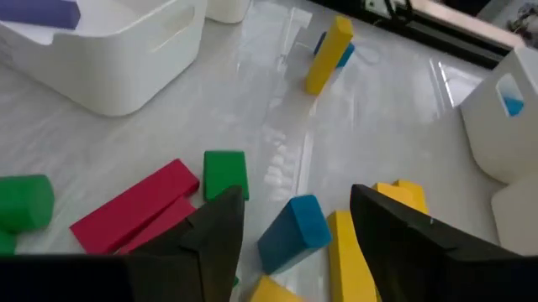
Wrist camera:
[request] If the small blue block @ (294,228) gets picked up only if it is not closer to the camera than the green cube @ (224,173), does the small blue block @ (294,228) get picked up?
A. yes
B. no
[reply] B
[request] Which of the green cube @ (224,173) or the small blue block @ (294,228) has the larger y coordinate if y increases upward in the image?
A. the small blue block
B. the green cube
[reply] B
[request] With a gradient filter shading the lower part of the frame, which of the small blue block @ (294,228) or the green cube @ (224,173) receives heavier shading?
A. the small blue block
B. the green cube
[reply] A
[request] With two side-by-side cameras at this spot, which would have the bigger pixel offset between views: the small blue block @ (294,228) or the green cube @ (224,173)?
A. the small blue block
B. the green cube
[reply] A
